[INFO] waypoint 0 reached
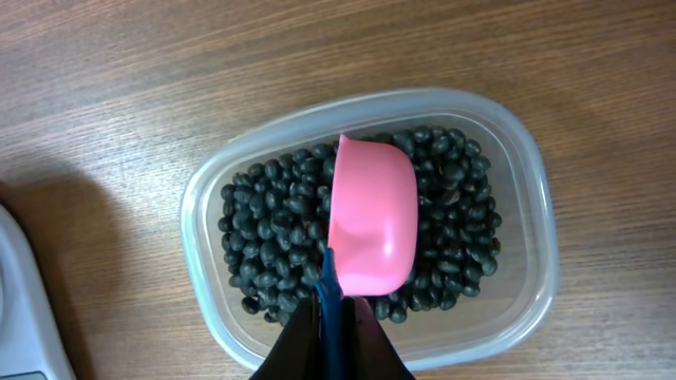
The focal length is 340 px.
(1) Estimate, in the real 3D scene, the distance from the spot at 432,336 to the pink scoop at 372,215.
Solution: 2.7 inches
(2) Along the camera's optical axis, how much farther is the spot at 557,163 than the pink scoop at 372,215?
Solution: 2.5 inches
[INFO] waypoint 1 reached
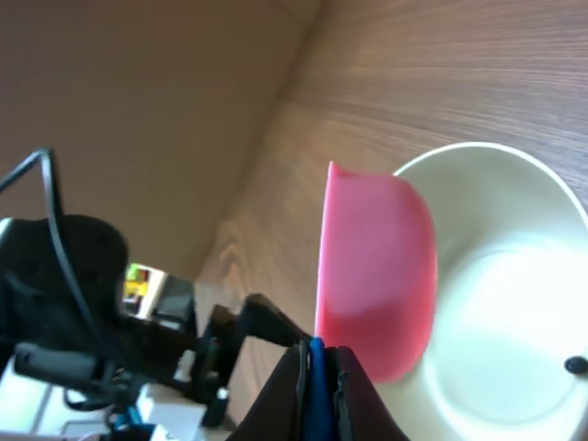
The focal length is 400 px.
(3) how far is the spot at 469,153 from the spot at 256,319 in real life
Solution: 6.7 inches
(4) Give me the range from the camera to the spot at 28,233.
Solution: 8.6 inches
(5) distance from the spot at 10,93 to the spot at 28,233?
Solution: 28.8 inches
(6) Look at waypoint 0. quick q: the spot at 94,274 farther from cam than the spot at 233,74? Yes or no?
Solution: yes
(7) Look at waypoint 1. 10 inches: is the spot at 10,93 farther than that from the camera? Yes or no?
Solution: yes
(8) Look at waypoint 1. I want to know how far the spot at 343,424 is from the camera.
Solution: 2.5 inches
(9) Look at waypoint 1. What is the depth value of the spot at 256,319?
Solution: 10.6 inches
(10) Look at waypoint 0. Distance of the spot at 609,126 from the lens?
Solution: 7.5 inches
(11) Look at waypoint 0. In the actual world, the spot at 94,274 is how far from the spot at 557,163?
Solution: 12.9 inches
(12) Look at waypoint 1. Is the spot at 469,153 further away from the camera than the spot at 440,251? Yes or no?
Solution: no
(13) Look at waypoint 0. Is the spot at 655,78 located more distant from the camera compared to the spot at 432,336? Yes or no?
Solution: yes
